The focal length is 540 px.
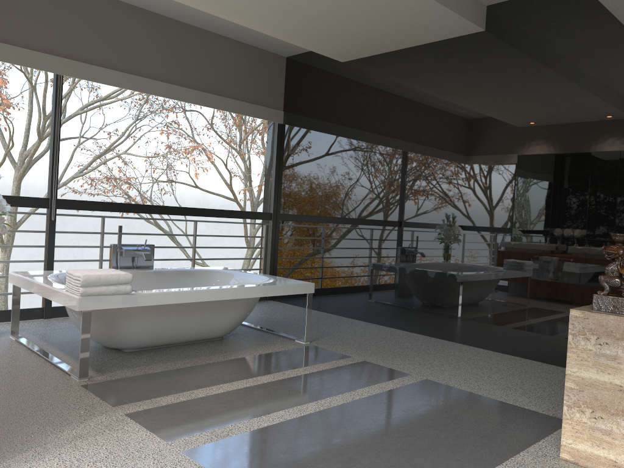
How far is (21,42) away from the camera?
4.56m

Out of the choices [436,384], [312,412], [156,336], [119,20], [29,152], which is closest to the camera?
[312,412]

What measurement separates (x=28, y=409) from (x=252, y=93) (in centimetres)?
443

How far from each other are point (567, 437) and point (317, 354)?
2014 mm

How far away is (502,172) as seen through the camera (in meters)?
4.61

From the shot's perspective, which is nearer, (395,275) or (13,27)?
(13,27)

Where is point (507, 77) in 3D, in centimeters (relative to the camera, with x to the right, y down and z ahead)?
(167, -128, 459)

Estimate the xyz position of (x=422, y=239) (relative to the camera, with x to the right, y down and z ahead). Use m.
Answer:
(1.05, 0.10, 5.15)

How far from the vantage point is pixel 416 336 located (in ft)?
16.6

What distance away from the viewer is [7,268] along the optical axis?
16064mm

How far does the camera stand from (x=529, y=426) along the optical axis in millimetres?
2891

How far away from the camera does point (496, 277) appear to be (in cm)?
462

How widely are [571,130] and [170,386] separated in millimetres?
3473

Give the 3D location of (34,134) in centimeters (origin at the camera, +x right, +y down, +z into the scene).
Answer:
(-314, -107, 612)

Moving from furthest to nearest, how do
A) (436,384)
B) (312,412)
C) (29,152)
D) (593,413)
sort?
(29,152)
(436,384)
(312,412)
(593,413)

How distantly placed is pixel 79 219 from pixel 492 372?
15.9ft

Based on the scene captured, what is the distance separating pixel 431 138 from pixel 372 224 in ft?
3.52

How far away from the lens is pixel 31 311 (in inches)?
188

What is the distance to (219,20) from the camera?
551 centimetres

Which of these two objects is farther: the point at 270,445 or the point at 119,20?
the point at 119,20

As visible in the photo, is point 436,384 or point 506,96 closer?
point 436,384

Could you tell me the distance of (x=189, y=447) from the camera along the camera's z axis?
2383 mm

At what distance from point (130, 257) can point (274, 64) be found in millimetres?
3041
